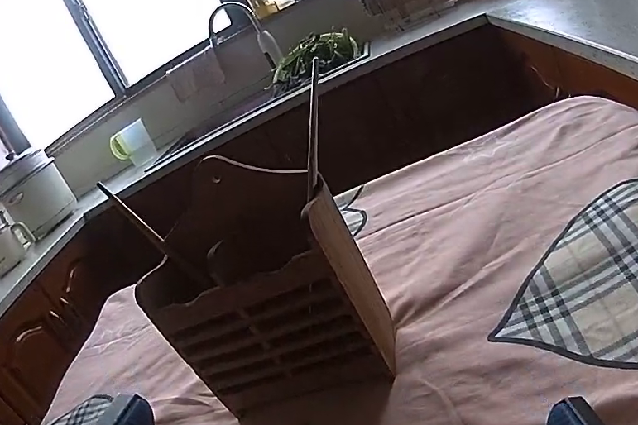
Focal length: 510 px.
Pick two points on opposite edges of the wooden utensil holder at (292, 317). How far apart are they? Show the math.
Physical size ≈ 18.7 cm
Edges: (195, 169), (306, 392)
Apparent size = sqrt((306 - 195)^2 + (392 - 169)^2) = 249 px
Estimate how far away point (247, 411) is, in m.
0.396
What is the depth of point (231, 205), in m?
0.370
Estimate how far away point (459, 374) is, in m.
0.332
